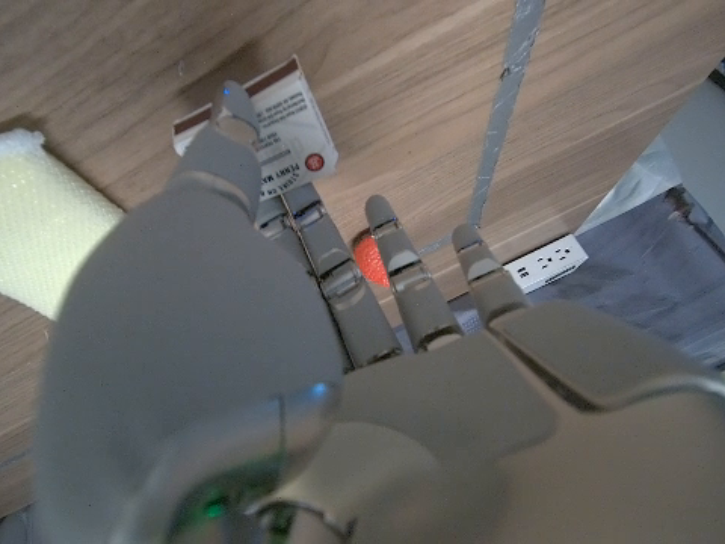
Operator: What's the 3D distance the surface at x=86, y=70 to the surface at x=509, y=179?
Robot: 12.6 inches
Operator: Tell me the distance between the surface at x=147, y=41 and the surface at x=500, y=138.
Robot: 9.3 inches
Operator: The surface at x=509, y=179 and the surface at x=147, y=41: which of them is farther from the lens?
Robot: the surface at x=509, y=179
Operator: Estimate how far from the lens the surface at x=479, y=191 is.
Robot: 12.8 inches
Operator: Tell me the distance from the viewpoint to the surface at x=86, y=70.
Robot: 4.7 inches
